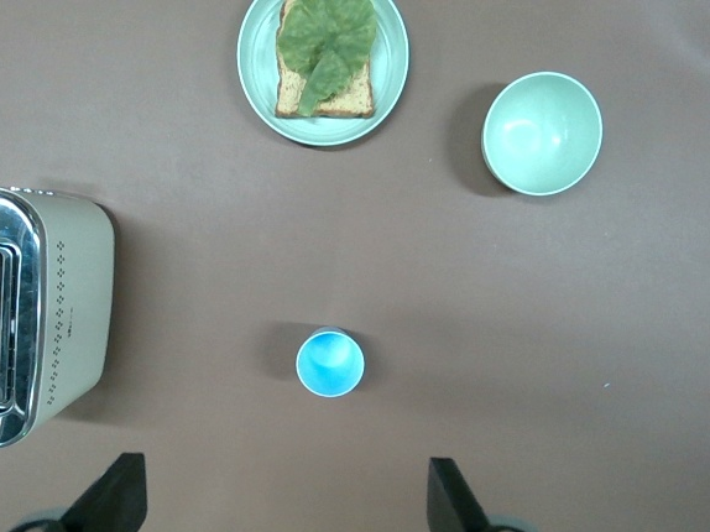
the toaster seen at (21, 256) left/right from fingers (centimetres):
26.1 to the left
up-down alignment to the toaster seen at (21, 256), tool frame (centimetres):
8.0 up
